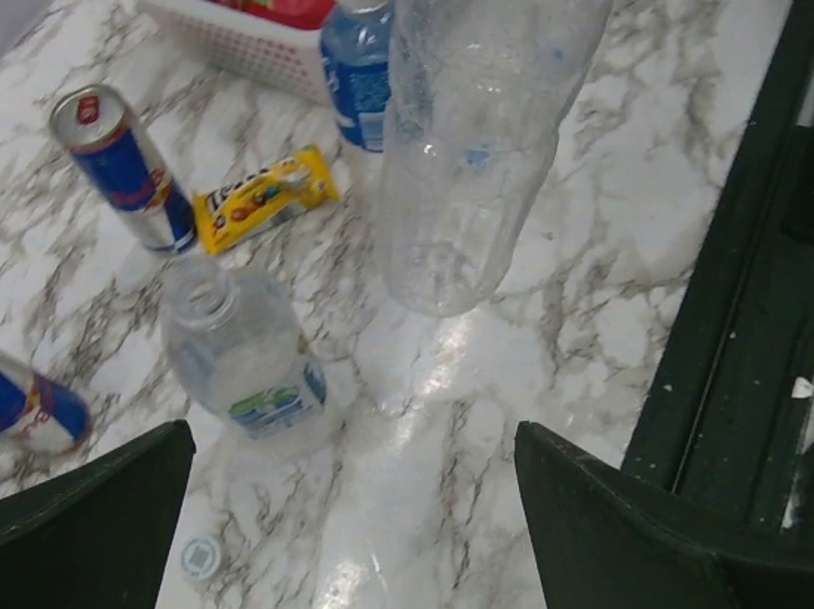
Query: State which way the white fruit basket at x=279, y=55 must move sideways for it to be horizontally centred in the photo.
Result: right
Query: The yellow candy packet narrower than 0.03 m? Return a boolean.
Result: false
Query: Using the white fruit basket at x=279, y=55 as the origin, is the yellow candy packet up or down along the image's vertical axis?
Result: down
